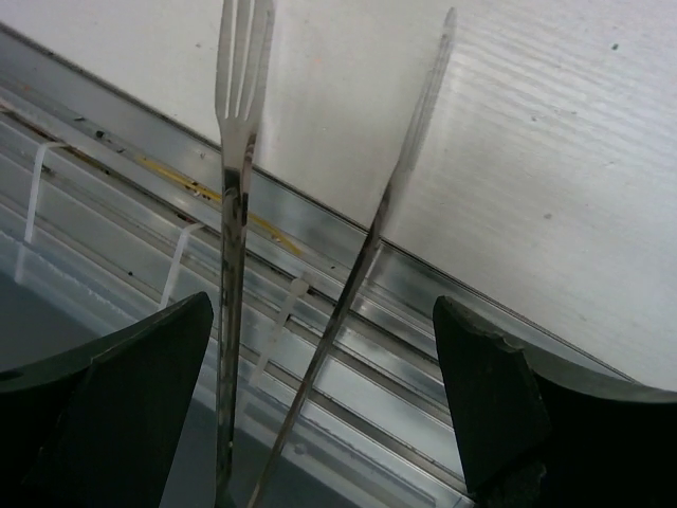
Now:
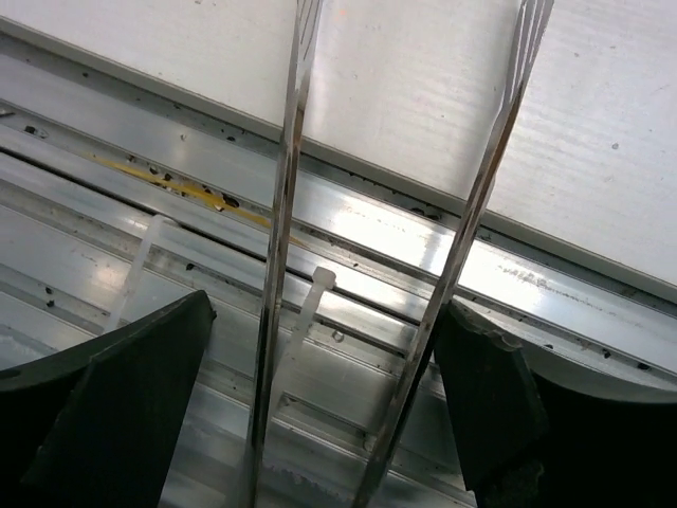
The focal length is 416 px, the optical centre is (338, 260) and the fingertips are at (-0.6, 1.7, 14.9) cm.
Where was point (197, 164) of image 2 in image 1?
[213, 179]
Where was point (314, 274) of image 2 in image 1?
[296, 276]
